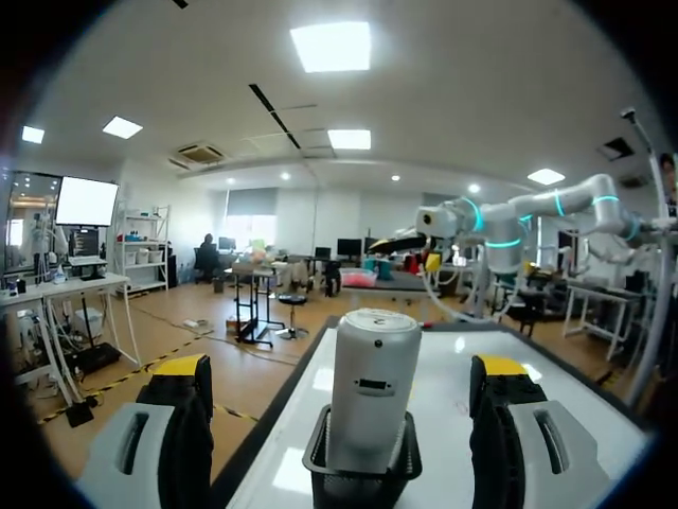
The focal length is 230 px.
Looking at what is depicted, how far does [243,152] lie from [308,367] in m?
4.011

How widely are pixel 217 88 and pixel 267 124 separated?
3.323 ft

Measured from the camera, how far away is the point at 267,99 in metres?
1.917

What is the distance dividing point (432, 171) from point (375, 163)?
1.088 m

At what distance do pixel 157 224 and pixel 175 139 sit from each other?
197.4cm

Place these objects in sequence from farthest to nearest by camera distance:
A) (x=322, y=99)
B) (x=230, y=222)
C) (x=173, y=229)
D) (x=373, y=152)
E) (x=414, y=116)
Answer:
(x=230, y=222), (x=173, y=229), (x=373, y=152), (x=414, y=116), (x=322, y=99)

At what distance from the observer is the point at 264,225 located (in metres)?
4.880

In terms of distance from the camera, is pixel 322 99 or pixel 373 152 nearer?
pixel 322 99

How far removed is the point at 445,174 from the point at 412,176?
2.205ft

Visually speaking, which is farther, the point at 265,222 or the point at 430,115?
the point at 265,222

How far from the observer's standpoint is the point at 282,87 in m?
1.737

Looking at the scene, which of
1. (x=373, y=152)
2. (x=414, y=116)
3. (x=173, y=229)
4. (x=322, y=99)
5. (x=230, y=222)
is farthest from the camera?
(x=230, y=222)

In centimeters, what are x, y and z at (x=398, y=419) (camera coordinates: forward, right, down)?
(11.1, 3.4, 9.7)

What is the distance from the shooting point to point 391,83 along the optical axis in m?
1.660

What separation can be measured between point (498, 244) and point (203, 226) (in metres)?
5.727

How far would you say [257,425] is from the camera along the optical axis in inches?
8.88

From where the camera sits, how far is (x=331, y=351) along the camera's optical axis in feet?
1.591

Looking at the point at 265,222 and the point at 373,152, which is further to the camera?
the point at 265,222

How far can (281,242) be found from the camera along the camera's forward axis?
16.023 feet

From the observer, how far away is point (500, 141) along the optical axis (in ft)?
7.334

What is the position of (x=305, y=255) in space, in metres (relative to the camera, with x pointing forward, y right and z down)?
(4.896, -0.845, -0.154)

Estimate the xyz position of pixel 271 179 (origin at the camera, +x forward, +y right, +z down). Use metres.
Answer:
(4.531, -1.591, -1.811)

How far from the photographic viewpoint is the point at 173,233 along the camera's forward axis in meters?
3.812
